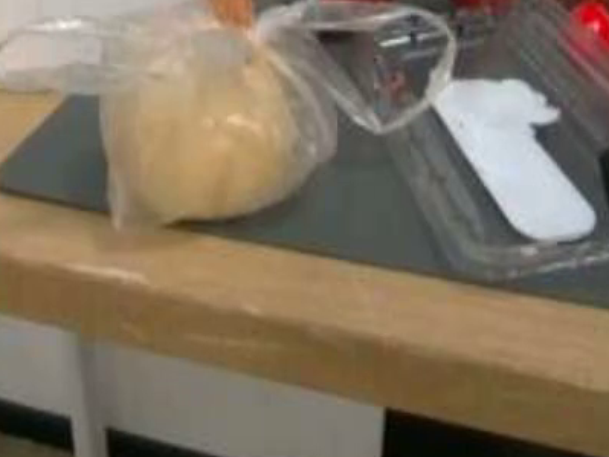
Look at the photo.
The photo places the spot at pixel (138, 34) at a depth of 11.3 inches.
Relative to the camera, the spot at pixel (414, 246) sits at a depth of 12.2 inches.
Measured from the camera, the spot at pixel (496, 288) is 11.7 inches away.
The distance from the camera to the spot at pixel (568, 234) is 11.9 inches.
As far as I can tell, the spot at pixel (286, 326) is 11.1 inches from the camera.
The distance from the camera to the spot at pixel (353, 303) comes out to 11.3 inches.
